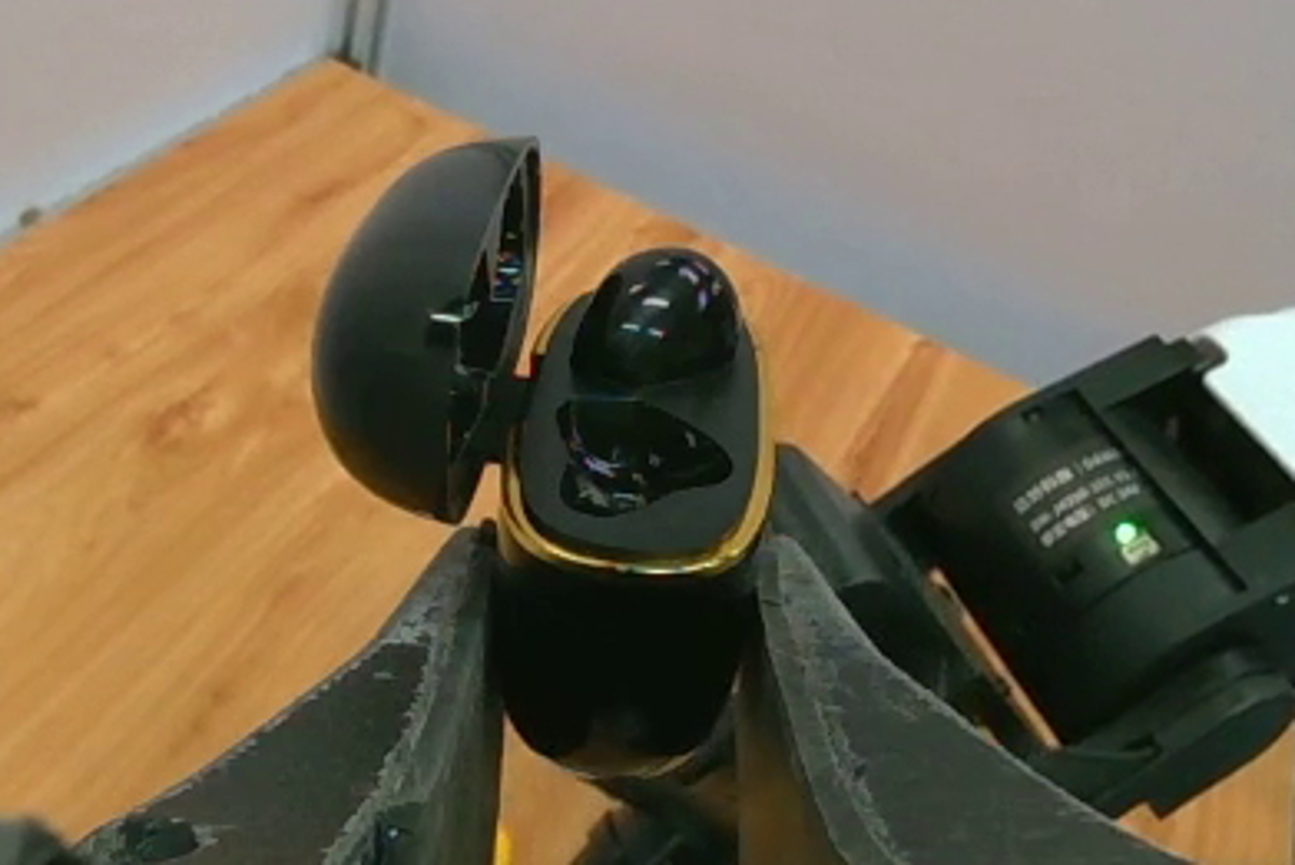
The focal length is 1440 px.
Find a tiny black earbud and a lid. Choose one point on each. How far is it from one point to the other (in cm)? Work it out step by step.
Tiny black earbud: at (660, 333), depth ≈ 11.7 cm
Lid: at (425, 293), depth ≈ 11.2 cm
Difference across the image ≈ 1.9 cm
Depth difference = 11.7 - 11.2 = 0.5 cm
Total distance = sqrt(difference across the image^2 + depth difference^2) = sqrt(1.9^2 + 0.5^2) = 2.0 cm
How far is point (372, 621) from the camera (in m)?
0.62
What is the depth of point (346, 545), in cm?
65.4
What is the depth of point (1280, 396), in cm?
30.6
